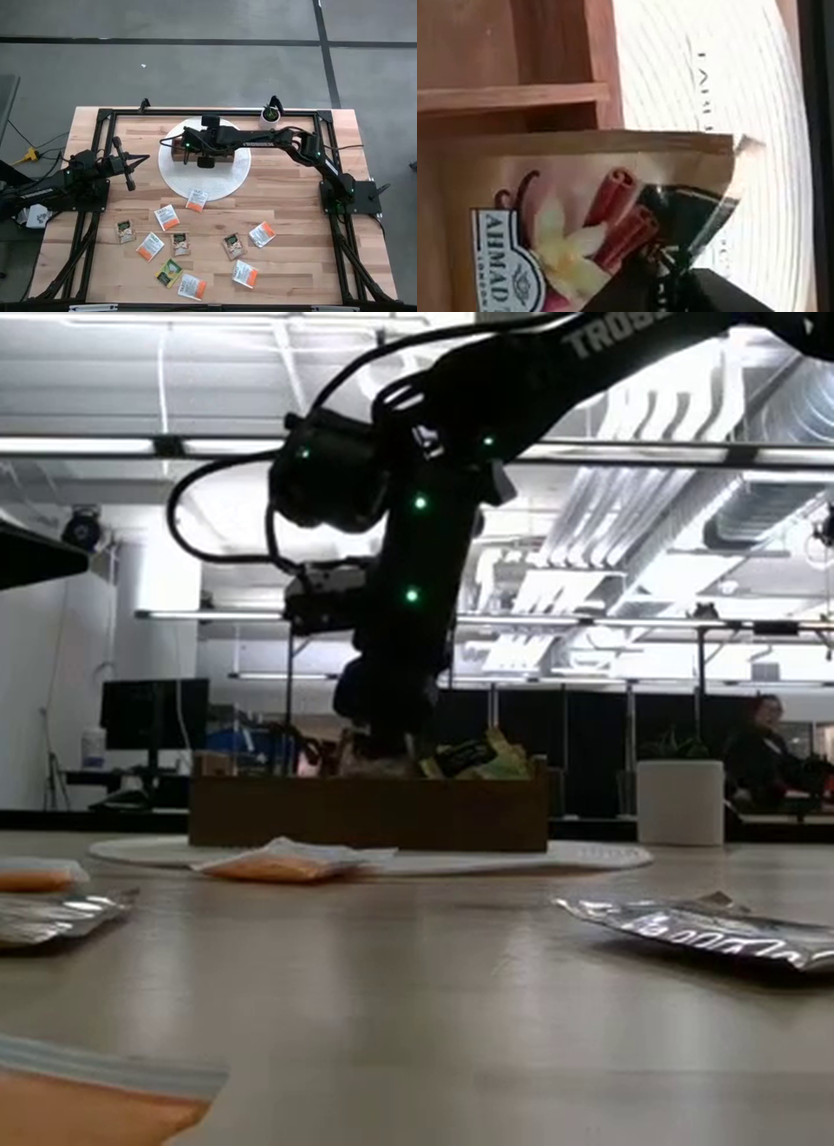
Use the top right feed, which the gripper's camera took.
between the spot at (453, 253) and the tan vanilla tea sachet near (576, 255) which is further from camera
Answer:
The spot at (453, 253) lies farther out.
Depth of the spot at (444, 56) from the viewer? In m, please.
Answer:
Looks like 0.150 m.
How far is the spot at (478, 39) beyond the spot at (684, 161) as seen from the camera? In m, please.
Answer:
0.057 m, approximately.
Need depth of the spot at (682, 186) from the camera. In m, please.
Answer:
I'd say 0.097 m.
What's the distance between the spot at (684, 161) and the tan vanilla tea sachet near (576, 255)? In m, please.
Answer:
That's roughly 0.031 m.
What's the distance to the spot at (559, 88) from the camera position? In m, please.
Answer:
Looks like 0.123 m.
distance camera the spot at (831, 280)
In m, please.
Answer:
Around 0.260 m.
